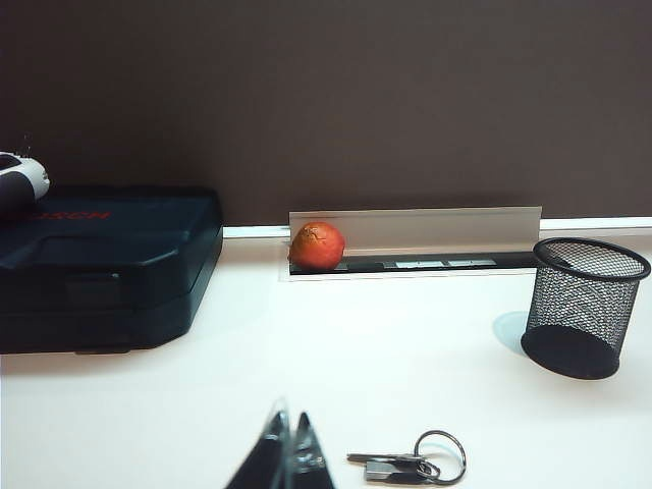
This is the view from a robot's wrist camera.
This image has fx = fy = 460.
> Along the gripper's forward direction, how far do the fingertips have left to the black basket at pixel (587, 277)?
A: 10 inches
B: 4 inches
A
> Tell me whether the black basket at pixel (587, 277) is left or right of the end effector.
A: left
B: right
B
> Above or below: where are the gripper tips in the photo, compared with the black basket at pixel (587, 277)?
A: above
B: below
B
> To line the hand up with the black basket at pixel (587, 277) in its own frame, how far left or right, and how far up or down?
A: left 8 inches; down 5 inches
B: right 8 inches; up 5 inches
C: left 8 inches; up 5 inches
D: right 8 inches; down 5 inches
D
